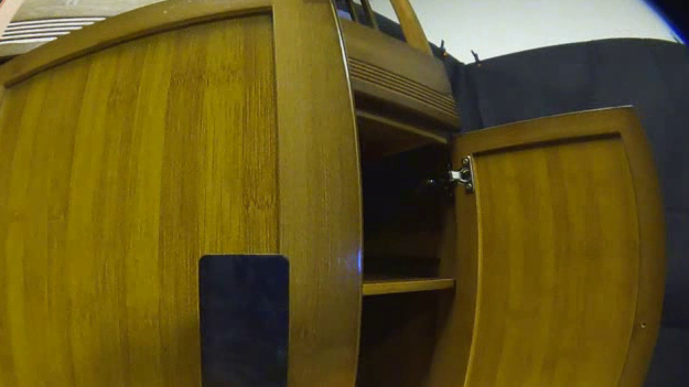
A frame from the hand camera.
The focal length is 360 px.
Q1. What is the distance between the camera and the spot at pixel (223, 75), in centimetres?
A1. 17.1

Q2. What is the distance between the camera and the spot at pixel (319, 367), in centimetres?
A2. 13.2

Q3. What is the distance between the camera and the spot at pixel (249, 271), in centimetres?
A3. 9.7

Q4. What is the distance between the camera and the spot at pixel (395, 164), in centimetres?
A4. 58.9

